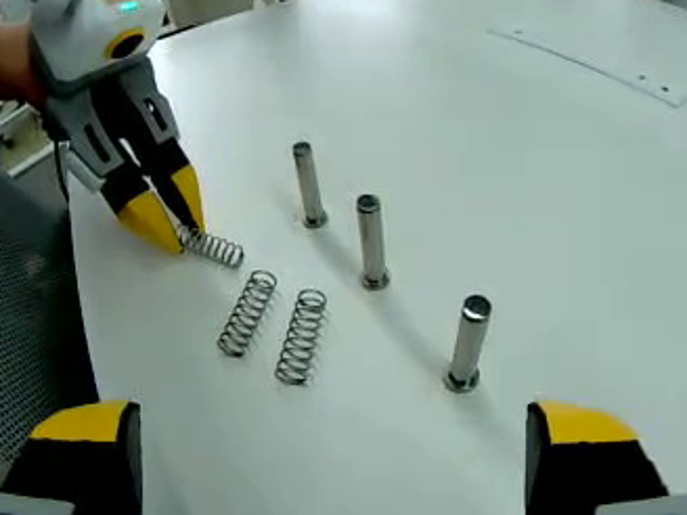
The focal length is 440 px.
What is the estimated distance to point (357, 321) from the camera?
9.37 inches

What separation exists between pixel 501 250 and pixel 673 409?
0.469 feet

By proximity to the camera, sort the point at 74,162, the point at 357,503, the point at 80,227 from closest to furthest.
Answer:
the point at 357,503 → the point at 74,162 → the point at 80,227

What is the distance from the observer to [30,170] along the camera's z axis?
2.656ft

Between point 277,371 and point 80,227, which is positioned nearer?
point 277,371

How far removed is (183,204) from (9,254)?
0.143 metres

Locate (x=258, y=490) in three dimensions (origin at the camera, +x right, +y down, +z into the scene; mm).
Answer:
(-37, 105, 176)

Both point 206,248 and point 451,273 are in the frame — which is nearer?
point 451,273

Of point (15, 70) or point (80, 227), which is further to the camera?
point (80, 227)

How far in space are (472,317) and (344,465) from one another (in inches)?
3.41

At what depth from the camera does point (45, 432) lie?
75mm

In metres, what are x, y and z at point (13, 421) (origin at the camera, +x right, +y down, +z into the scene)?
(-0.175, 0.096, 0.179)

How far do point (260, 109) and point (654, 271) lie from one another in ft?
1.256

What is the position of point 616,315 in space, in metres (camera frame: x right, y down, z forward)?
(0.153, 0.037, 0.214)

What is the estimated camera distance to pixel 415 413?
19.7 centimetres

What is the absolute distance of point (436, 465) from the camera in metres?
0.177

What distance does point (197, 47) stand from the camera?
0.637 m

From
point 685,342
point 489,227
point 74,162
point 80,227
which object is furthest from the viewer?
point 80,227

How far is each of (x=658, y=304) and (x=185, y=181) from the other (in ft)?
1.019

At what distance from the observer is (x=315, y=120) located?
1.319ft

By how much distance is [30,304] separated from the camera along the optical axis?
251 millimetres

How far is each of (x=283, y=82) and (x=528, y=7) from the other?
1.588 feet

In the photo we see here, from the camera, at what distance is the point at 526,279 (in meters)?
0.243
